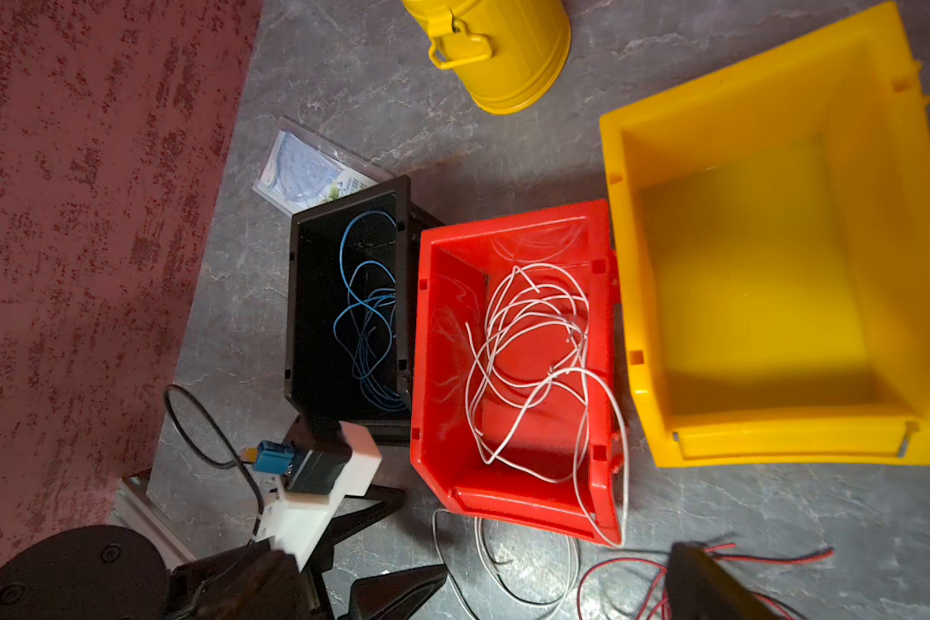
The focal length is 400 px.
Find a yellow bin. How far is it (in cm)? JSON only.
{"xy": [808, 335], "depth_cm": 22.6}
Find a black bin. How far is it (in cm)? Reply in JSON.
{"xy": [323, 390], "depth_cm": 33.8}
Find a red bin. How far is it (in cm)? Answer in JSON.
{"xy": [470, 255], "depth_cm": 28.1}
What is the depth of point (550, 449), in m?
0.29
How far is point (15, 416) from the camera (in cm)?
47.7
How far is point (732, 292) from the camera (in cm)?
24.5
